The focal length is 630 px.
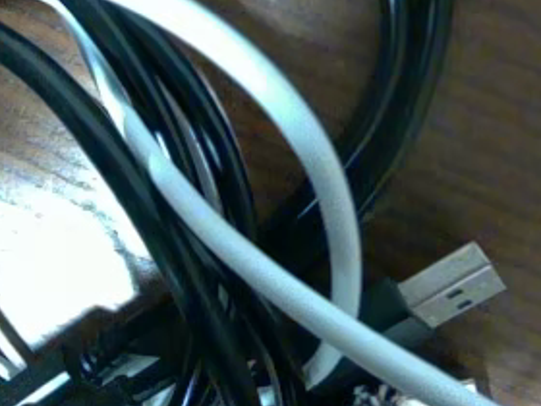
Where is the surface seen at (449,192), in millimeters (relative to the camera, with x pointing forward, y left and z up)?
(97, -26, 1)

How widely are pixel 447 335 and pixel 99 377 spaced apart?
2.26 inches

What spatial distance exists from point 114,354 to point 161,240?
2.7cm

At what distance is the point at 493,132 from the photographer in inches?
3.71

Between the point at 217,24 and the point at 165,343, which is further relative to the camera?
the point at 165,343

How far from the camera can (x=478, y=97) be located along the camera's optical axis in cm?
9.3

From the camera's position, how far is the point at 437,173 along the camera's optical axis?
97 millimetres

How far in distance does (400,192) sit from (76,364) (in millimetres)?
60

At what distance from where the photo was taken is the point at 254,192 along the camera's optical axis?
0.101 meters

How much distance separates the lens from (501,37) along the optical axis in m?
0.090

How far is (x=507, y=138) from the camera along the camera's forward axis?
9.4 cm

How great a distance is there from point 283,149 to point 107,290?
40 millimetres

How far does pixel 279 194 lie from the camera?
100mm

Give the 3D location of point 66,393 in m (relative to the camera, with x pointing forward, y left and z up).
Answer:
(0.103, 0.035, -0.033)

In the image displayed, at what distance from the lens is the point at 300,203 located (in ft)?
0.322

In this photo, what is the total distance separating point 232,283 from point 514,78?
4.8 centimetres

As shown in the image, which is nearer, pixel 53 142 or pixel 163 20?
pixel 163 20

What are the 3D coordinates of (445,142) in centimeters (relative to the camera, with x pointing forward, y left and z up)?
(9.5, -2.5, 0.9)

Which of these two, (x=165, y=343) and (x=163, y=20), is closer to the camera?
(x=163, y=20)

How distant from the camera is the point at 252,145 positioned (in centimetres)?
9.9

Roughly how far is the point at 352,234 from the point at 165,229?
26 mm
